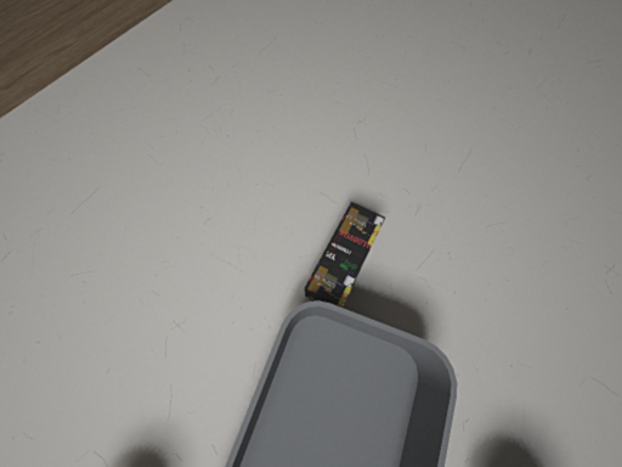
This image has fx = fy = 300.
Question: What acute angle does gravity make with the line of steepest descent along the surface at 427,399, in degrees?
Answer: about 0°

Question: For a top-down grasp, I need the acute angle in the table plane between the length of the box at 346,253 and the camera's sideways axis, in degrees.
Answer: about 62°

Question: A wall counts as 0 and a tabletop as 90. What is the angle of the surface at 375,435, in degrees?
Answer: about 90°

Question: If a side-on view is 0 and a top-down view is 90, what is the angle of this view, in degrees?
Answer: about 69°

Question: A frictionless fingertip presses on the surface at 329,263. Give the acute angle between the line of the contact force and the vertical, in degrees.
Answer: about 0°

